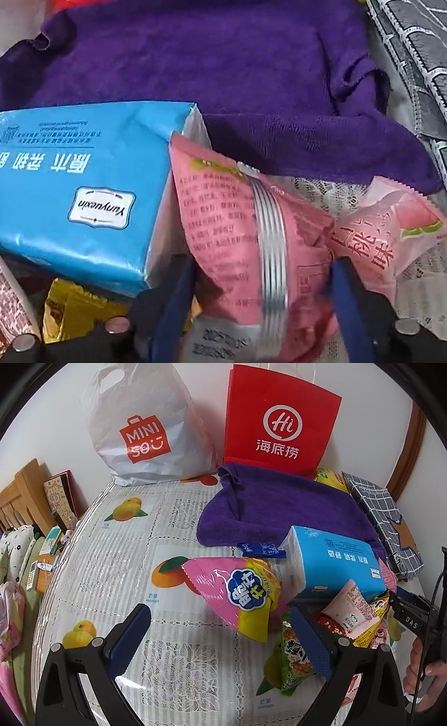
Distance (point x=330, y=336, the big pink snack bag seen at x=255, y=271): 4.5 cm.
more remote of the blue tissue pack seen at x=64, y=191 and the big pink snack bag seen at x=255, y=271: The blue tissue pack.
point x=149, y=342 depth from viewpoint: 7.2 cm.
